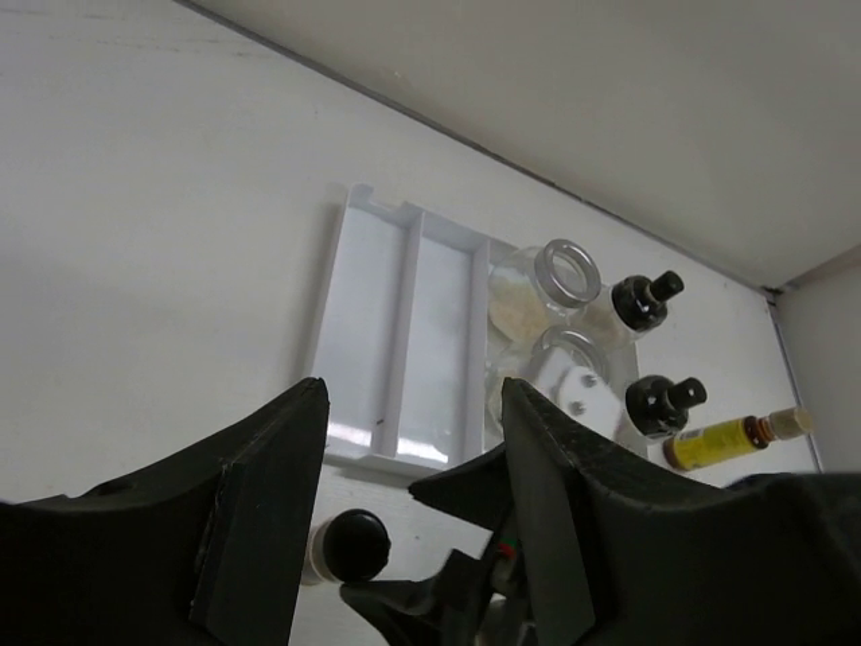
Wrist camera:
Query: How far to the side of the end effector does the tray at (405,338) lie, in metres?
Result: Around 0.020 metres left.
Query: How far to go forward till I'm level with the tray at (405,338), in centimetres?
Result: Roughly 22.0 centimetres ahead of the tips.
